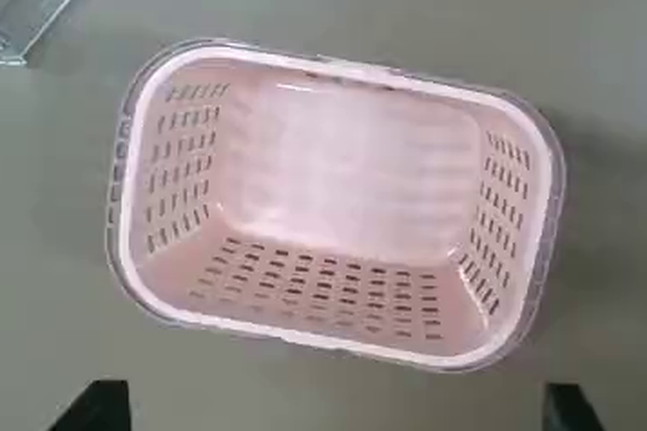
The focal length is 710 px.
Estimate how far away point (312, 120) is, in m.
0.634
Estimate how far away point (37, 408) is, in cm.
68.8
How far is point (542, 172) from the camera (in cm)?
46.6
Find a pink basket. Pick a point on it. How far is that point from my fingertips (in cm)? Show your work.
Where the fingertips would meet: pixel (340, 393), depth ≈ 15.6 cm
Pink basket: pixel (312, 201), depth ≈ 64.6 cm
Ahead = object depth − fingertip depth = 64.6 − 15.6 = 49.0 cm
Right of the fingertips ≈ -5.2 cm
Down from the fingertips ≈ -1.8 cm
Distance = √(ahead² + right² + down²) = √(49.0² + (-5.2)² + (-1.8)²) = 49.3 cm
